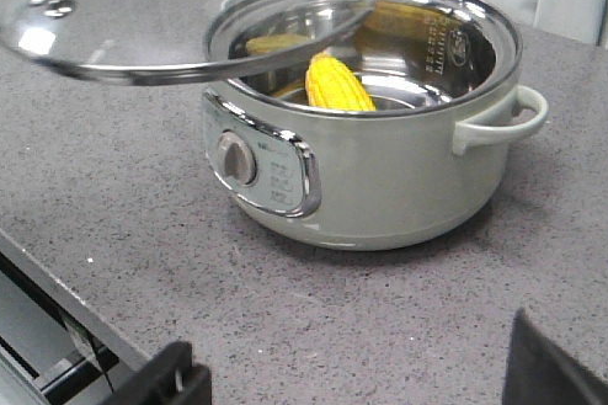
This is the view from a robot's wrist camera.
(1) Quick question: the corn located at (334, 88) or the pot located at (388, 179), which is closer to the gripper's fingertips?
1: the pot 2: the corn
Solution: 1
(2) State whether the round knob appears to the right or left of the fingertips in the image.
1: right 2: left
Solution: 2
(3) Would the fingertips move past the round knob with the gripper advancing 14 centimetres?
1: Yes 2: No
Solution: 2
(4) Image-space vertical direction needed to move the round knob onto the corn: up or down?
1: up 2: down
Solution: 1
